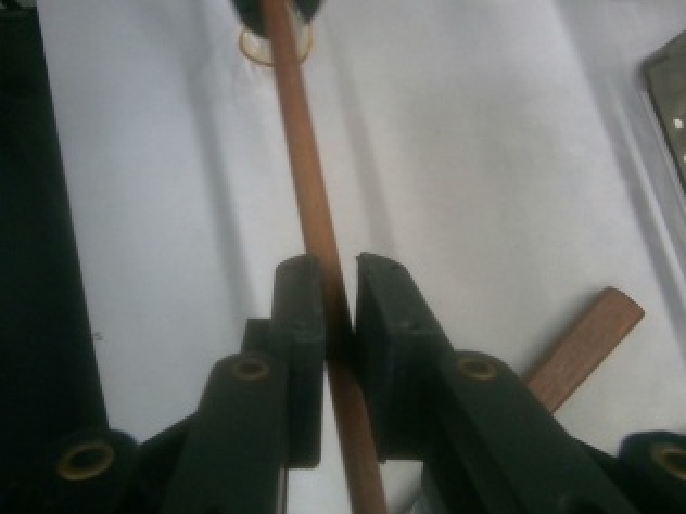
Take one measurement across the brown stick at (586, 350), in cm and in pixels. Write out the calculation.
Physical size ≈ 1.6 cm
Opposite edges: (566, 332), (600, 363)
Size in the image = √((600 - 566)² + (363 - 332)²) = 46 px
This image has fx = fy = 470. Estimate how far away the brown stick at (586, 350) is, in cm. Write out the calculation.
Distance from the camera = focal length × physical size / size in the image = 470 × 1.6 / 46 = 16.3 cm
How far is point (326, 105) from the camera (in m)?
0.19
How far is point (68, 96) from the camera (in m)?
0.18
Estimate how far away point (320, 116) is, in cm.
18.5
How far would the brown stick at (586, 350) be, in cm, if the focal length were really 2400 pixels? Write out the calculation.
Distance from the camera = focal length × physical size / size in the image = 2400 × 1.6 / 46 = 83.5 cm
